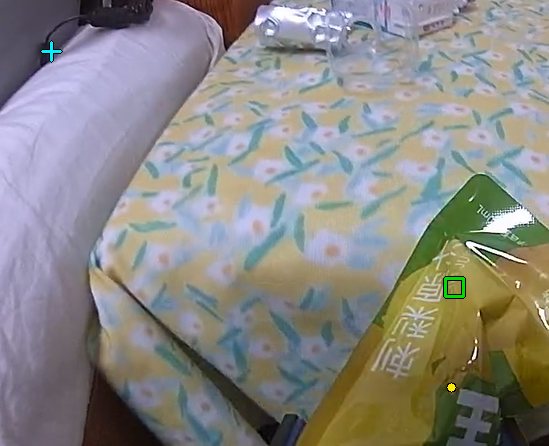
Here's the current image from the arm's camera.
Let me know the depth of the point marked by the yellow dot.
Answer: 3.7 in
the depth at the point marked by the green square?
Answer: 4.4 in
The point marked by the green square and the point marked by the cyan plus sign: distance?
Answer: 17.3 in
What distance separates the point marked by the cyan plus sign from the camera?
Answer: 15.9 in
